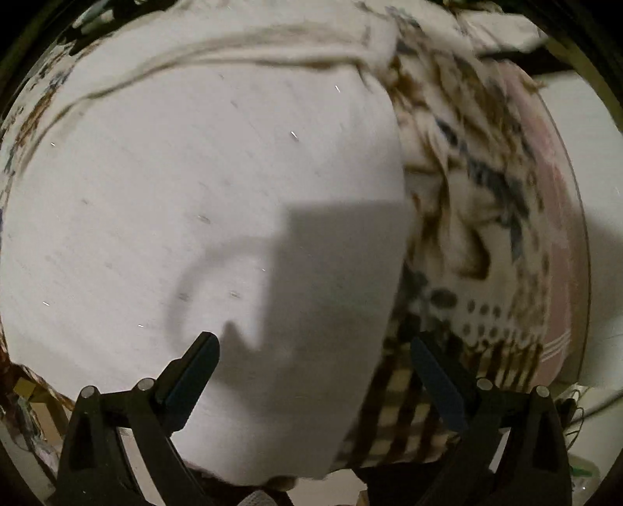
**Question:** depth of pixel (141, 373)
Measure in cm.
**Answer:** 15.5 cm from the camera.

**Question:** Please compute the straight-line distance between pixel (141, 373) and pixel (192, 321). Measure in cm.
**Answer:** roughly 7.7 cm

**Question:** what depth is pixel (192, 321) at
Measure in cm.
**Answer:** Pixel (192, 321) sits about 17.6 cm away.

